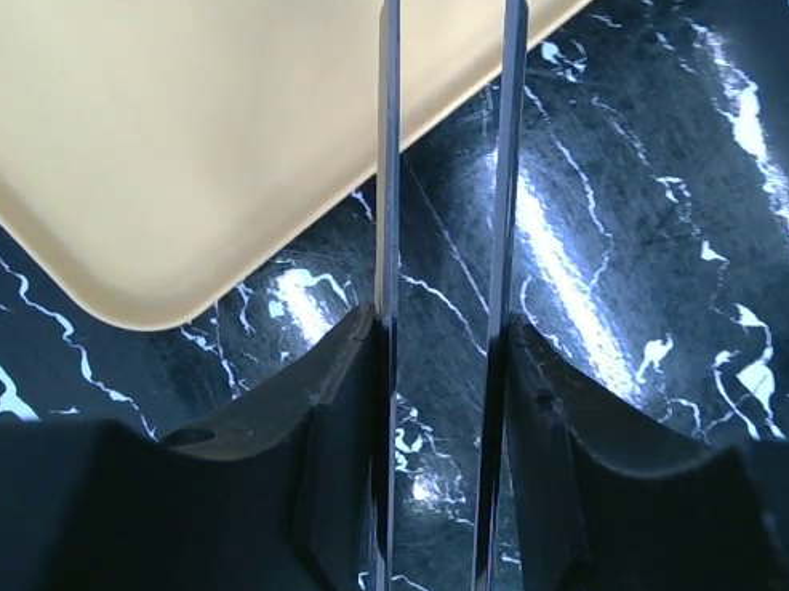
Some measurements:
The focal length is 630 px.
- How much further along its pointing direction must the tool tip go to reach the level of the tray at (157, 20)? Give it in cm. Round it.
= 13
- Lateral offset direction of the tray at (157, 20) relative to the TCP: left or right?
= left
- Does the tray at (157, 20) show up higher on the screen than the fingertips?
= yes
